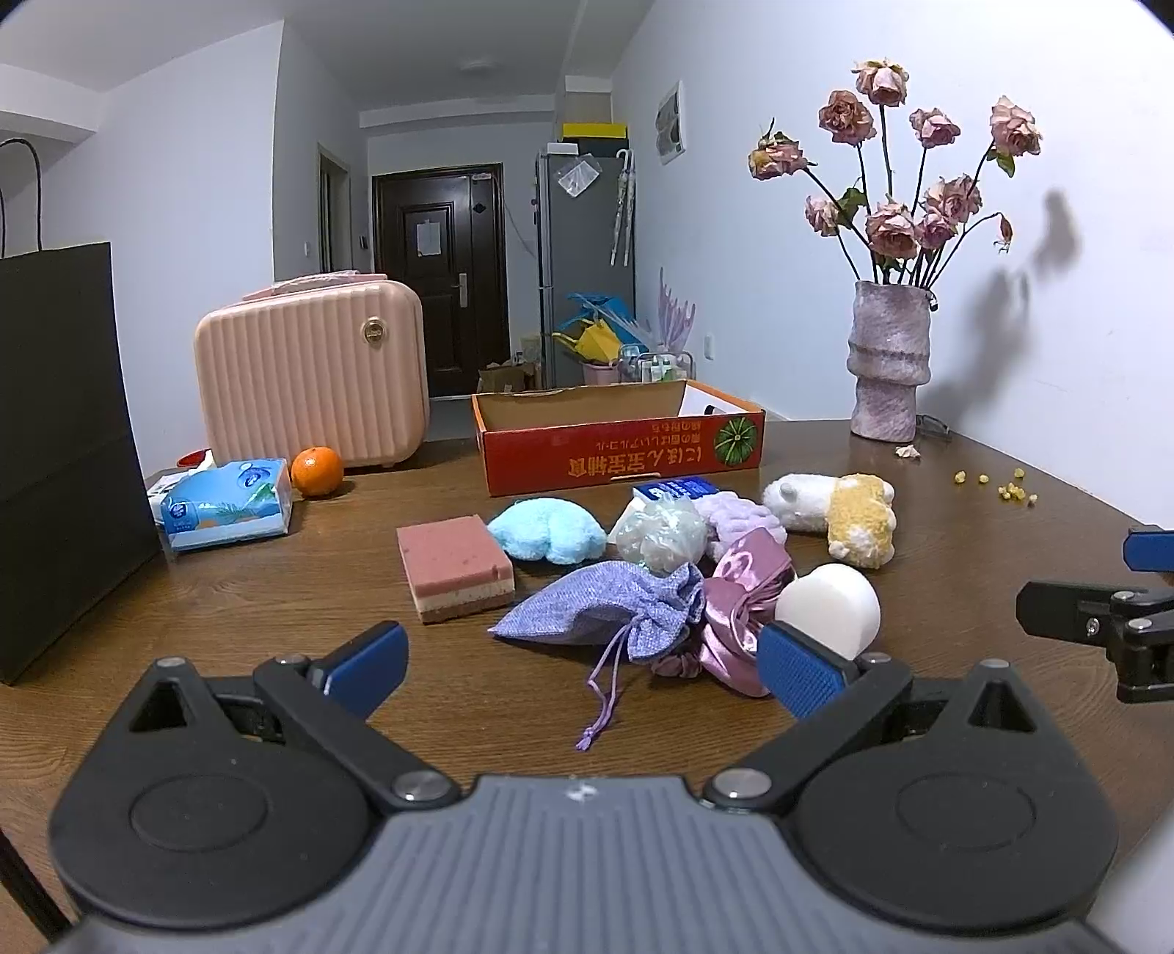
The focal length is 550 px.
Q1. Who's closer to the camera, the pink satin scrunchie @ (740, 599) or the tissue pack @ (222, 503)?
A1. The pink satin scrunchie.

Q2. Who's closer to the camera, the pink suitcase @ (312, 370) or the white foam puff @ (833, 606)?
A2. The white foam puff.

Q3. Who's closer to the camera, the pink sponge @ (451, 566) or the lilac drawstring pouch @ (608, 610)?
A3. The lilac drawstring pouch.

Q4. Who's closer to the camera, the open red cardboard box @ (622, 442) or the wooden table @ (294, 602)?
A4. The wooden table.

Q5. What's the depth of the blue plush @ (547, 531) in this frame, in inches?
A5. ~16.6 inches.

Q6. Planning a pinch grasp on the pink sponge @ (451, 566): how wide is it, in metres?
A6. ~0.071 metres.

